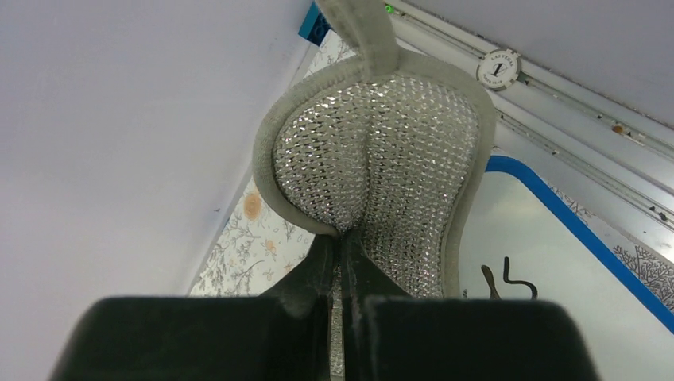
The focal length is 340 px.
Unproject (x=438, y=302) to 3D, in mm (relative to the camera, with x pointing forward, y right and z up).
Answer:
(34, 10, -11)

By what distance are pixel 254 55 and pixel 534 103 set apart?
12.01 inches

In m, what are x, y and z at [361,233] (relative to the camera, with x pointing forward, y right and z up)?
(0.139, 0.008, -0.016)

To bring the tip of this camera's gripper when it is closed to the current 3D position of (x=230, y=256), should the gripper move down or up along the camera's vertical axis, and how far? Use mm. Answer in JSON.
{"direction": "down", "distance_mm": 74}

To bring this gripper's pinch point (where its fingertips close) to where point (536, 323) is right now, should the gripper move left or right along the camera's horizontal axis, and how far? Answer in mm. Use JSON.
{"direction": "right", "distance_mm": 20}

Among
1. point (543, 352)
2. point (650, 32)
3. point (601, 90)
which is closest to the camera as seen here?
point (543, 352)

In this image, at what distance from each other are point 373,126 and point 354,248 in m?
0.042

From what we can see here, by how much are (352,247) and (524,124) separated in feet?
0.820

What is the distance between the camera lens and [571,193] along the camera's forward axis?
0.261m

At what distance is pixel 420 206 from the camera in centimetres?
13.5

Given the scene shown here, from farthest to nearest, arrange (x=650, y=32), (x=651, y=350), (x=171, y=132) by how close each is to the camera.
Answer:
1. (x=171, y=132)
2. (x=650, y=32)
3. (x=651, y=350)

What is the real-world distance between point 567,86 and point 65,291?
2.060 ft

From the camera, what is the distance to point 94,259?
0.453m

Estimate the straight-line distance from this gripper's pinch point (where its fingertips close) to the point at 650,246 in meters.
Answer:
0.221

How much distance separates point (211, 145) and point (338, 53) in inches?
7.98

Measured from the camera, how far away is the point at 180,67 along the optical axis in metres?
0.364

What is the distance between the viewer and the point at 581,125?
0.904 ft

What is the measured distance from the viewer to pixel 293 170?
116mm

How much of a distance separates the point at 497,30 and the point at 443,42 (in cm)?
5.7

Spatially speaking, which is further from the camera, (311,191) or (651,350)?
(651,350)

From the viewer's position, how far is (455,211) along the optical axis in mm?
138

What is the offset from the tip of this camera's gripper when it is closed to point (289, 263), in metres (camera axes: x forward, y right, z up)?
(0.277, -0.062, -0.068)

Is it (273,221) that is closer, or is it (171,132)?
(171,132)

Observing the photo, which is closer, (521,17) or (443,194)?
(443,194)

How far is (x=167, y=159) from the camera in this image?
425 mm

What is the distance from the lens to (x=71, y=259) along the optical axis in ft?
1.419

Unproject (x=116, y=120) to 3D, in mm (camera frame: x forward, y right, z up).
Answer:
(358, -235, 78)
